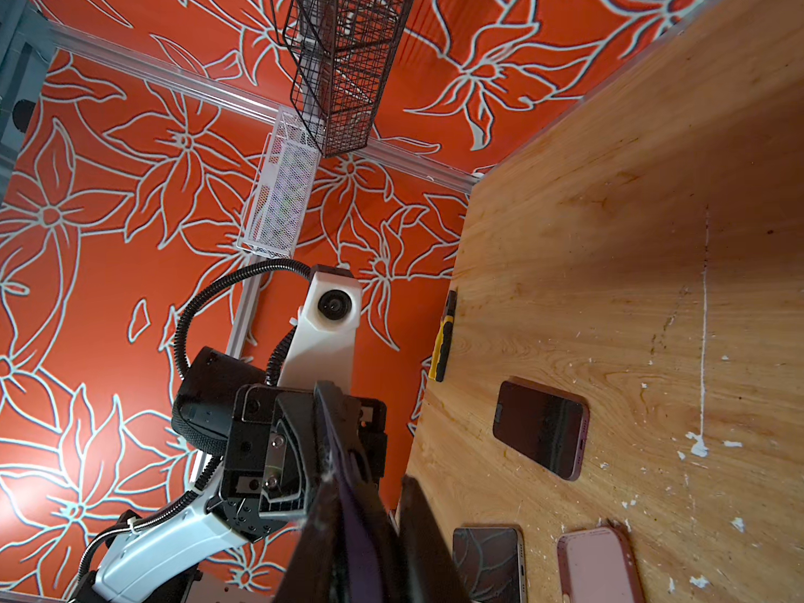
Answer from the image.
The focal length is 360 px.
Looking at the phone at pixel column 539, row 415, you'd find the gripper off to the left in this shot.
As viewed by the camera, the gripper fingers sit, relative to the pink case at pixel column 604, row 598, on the left.
